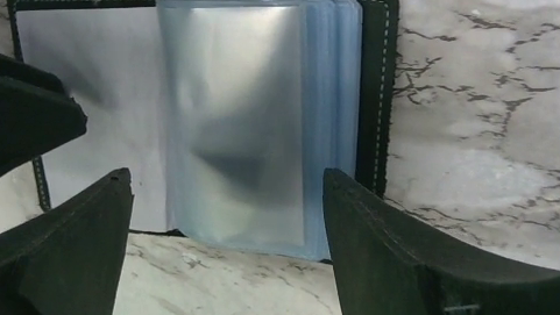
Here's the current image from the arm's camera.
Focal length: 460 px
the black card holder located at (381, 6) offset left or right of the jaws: Right 0.05 m
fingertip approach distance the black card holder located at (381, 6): 0.04 m
